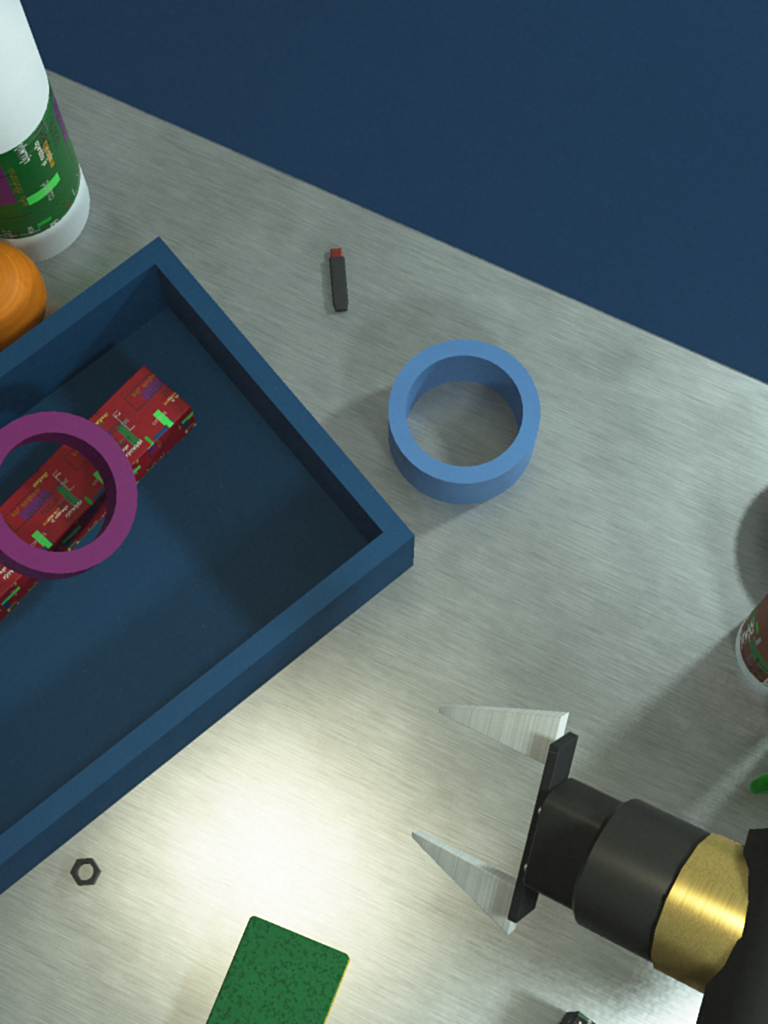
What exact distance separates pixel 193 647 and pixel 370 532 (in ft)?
0.451

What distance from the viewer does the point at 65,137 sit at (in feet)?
3.791

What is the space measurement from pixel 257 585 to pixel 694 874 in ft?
1.333

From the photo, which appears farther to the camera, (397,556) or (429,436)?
(429,436)

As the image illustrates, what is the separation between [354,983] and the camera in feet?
3.621

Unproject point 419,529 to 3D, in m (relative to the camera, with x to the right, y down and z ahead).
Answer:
(0.023, 0.012, 1.183)

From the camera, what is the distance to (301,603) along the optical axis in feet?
3.585

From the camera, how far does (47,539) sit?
1.140 metres

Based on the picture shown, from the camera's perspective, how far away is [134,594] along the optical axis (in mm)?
1169

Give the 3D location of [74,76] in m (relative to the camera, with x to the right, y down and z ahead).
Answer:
(-0.403, -0.567, 2.331)

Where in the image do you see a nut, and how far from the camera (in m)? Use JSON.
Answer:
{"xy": [79, 865], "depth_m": 1.118}

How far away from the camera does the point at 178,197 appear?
4.100 feet

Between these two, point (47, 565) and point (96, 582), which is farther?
point (96, 582)

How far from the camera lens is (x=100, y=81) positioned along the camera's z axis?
232.9 centimetres

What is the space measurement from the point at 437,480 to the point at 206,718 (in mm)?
210

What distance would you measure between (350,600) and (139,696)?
151mm

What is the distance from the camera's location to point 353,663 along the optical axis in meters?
1.159
